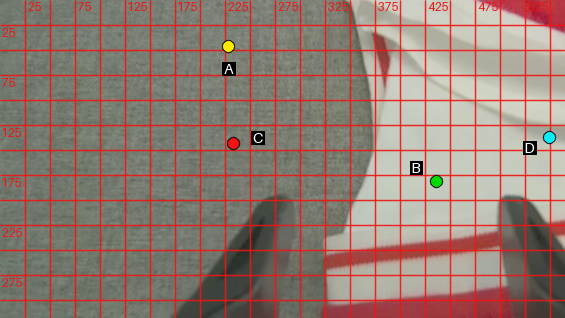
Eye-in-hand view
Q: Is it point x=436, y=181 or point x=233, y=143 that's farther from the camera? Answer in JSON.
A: {"estimate": "point x=233, y=143"}
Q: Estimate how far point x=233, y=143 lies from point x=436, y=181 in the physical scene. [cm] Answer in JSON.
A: {"estimate_cm": 6.1}
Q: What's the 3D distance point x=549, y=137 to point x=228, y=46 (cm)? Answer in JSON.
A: {"estimate_cm": 10.5}
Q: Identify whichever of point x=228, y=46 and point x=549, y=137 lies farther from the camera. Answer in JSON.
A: {"estimate": "point x=228, y=46"}
